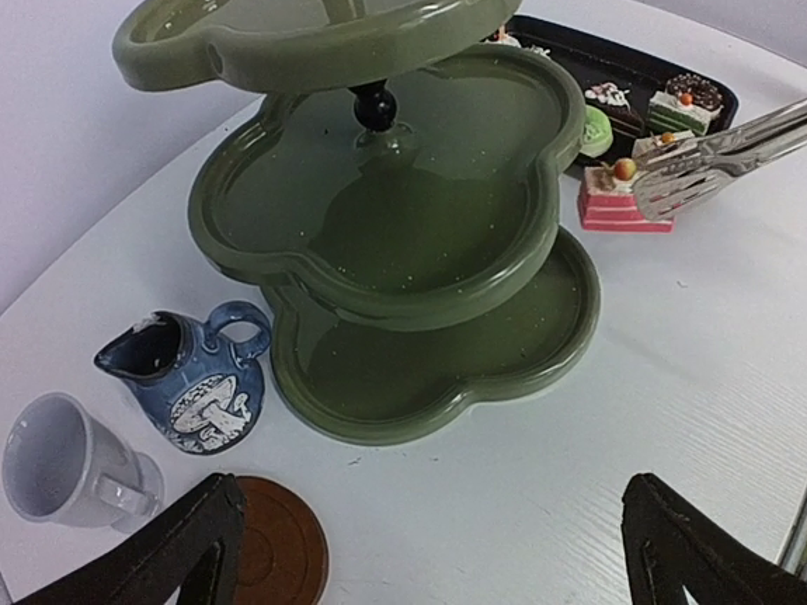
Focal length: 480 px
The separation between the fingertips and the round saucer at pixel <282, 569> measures 22.7 centimetres.
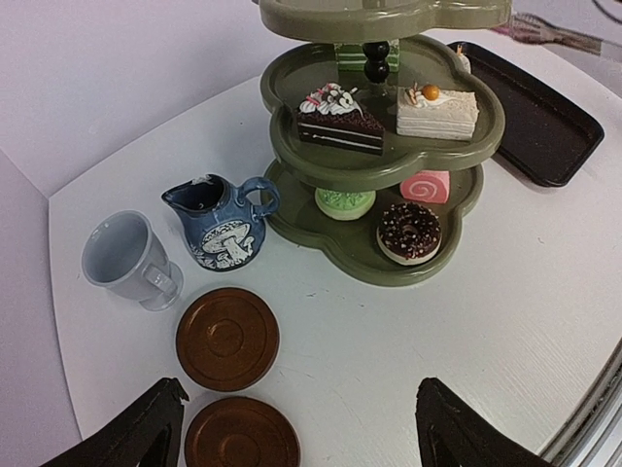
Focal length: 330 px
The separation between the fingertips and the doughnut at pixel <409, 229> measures 26.3 centimetres.
